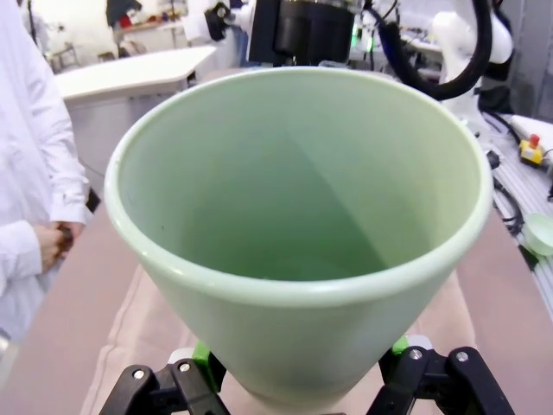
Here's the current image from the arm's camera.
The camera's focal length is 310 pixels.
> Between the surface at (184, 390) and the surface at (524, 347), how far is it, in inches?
Estimated: 13.1 inches.
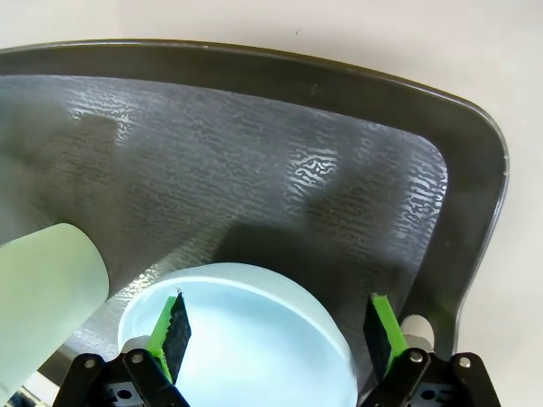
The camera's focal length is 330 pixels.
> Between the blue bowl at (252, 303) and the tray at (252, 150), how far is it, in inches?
Estimated: 2.9 inches.
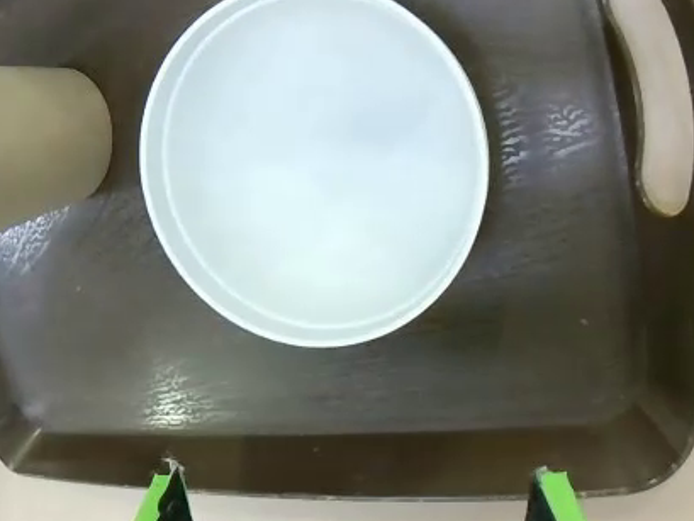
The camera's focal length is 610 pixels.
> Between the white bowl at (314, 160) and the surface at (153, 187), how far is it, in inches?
Estimated: 2.4 inches.
